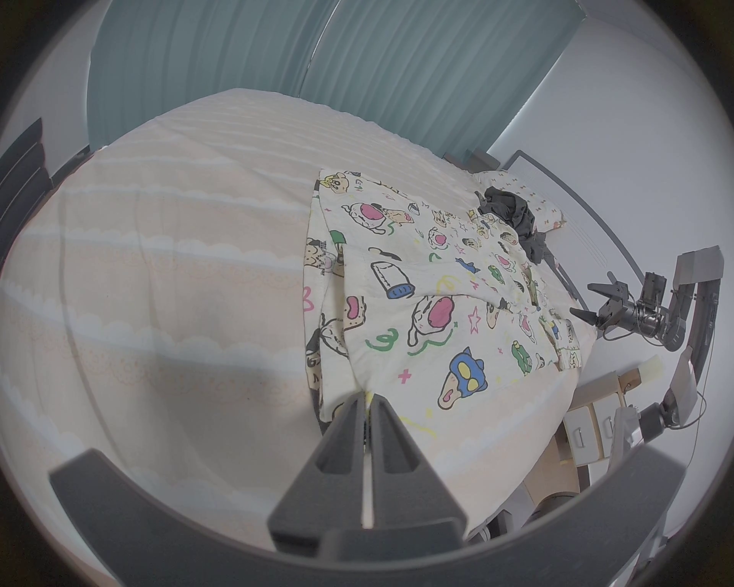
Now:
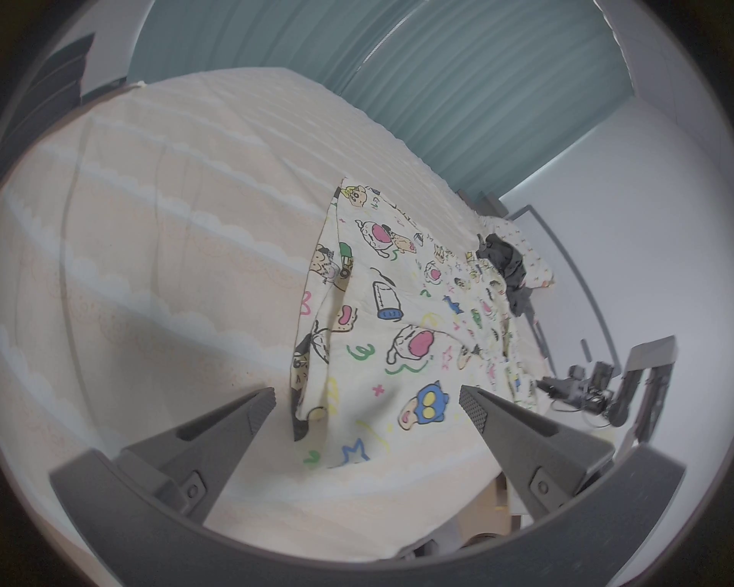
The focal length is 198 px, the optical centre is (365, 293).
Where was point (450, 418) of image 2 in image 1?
[493, 383]
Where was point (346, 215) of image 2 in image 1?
[331, 204]
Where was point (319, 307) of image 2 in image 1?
[322, 300]
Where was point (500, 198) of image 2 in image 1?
[488, 151]
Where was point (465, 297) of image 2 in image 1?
[478, 255]
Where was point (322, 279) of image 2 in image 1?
[320, 271]
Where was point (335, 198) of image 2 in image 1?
[316, 191]
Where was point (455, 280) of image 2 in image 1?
[464, 241]
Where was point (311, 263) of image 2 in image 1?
[305, 259]
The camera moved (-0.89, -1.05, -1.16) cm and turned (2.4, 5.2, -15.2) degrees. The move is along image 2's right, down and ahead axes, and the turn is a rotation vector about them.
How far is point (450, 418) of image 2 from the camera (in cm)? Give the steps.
In image 1: (493, 383)
Lens distortion: too large to triangulate
Depth by eye ≈ 17.4 cm
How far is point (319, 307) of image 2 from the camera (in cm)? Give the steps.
In image 1: (322, 300)
Lens distortion: small
Without the rotation = (322, 300) rotated by (-2.4, -5.2, 15.2) degrees = (301, 294)
Shift in x = 301 - 319 = -18 px
Pixels from centre = 301 - 365 = -64 px
Depth = (focal length · move right - pixels from centre · move ahead) / shift = (198 · (-0.89) - (-64) · (-1.16)) / (-18) = (-176.22 - 74.24) / (-18) = -250.46 / (-18) = 13.9 cm
